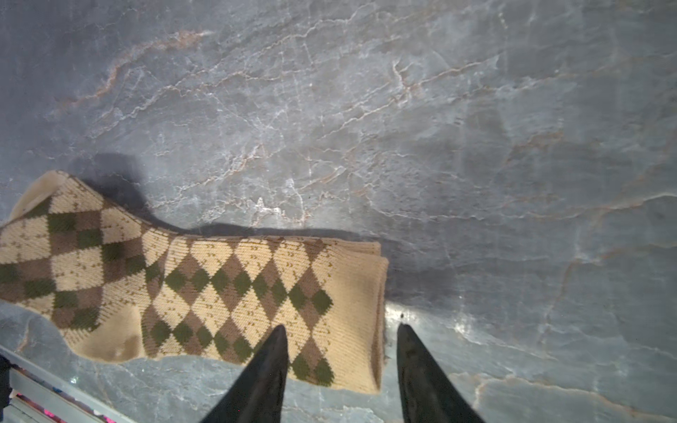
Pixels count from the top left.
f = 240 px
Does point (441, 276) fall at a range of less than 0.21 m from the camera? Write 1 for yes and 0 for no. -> 1
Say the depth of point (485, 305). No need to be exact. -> About 0.12 m
